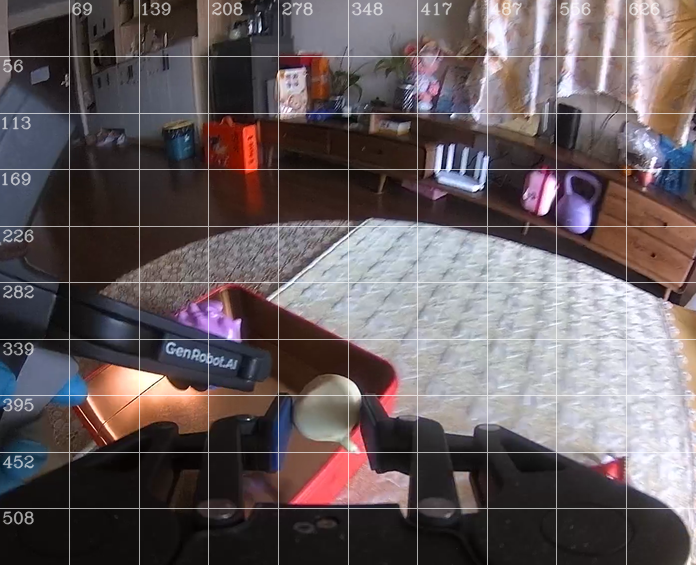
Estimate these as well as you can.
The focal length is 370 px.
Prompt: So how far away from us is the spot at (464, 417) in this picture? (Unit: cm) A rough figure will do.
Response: approx. 29 centimeters

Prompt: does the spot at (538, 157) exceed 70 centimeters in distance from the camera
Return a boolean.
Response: true

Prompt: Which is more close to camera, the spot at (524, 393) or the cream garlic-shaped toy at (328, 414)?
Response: the cream garlic-shaped toy at (328, 414)

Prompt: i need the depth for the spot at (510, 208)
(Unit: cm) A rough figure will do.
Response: approx. 155 centimeters

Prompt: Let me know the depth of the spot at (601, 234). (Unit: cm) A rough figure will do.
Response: approx. 130 centimeters

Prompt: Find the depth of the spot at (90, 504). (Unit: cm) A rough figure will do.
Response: approx. 4 centimeters

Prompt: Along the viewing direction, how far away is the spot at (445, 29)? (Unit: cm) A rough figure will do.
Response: approx. 153 centimeters

